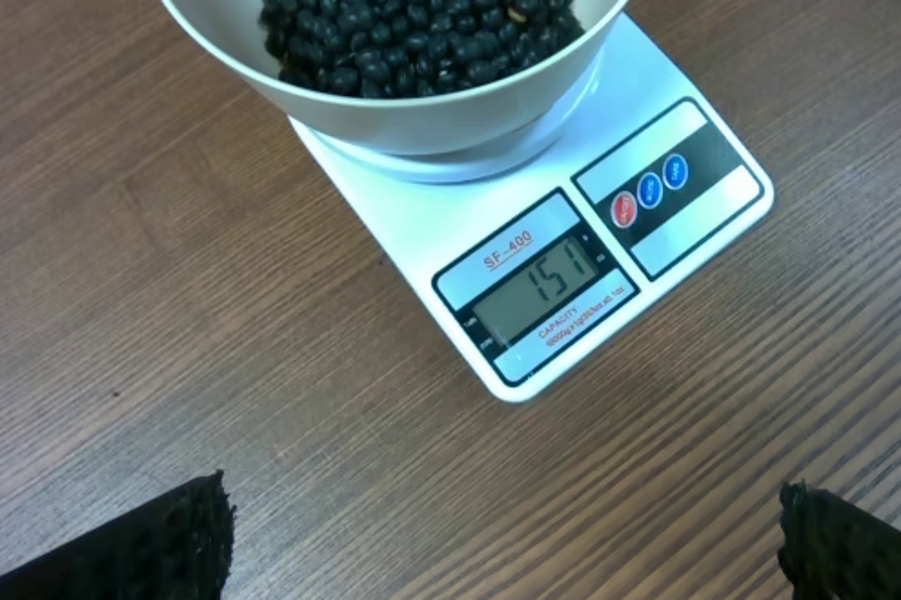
Operator: Compute the depth of the bowl at [435, 124] in camera coordinates. [centimeters] Just the number.
Robot: 18.1
Operator: What left/right and up/down correction puts the bowl at [435, 124] dead ahead of the jaws (centimeters)? Just the number. Use signs: + is right and down.
Robot: [-2.5, -4.2]
Operator: distance left right from fingers to the display at [557, 275] (centimeters)? Just the number. Positive means right.
Robot: 1.6
Operator: Fingertips to the scale at [545, 230], what's the distance (centimeters)? Just the number.
Robot: 16.3
Operator: How far forward must the end effector still travel before its fingertips come level with the display at [557, 275] (centimeters)? Just the number.
Robot: 15.2
